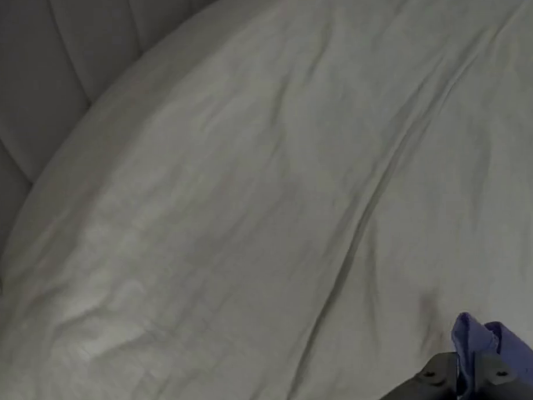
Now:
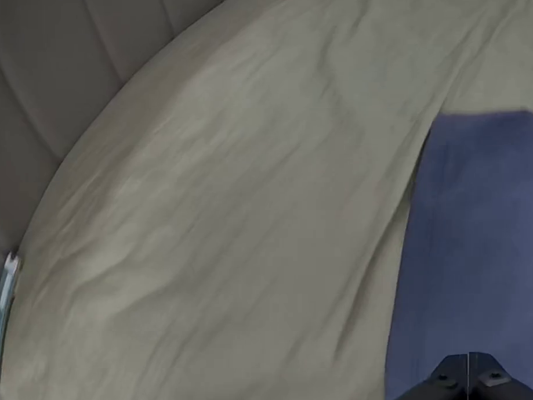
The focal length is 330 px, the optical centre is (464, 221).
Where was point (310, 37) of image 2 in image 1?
[269, 78]
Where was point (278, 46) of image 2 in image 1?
[238, 85]
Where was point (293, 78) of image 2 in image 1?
[248, 129]
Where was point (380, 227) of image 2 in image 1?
[318, 303]
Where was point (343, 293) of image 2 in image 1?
[287, 361]
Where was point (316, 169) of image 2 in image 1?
[264, 239]
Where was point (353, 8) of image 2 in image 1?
[314, 44]
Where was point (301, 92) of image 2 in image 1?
[254, 148]
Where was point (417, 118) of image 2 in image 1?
[359, 189]
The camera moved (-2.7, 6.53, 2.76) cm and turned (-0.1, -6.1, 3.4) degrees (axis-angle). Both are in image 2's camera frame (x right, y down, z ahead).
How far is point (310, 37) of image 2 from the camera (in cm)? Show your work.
Same point in image 1: (269, 78)
Lens distortion: too large to triangulate
Depth ≈ 35.5 cm
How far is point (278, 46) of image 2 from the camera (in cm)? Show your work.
Same point in image 1: (238, 85)
Lens distortion: too large to triangulate
Depth ≈ 34.3 cm
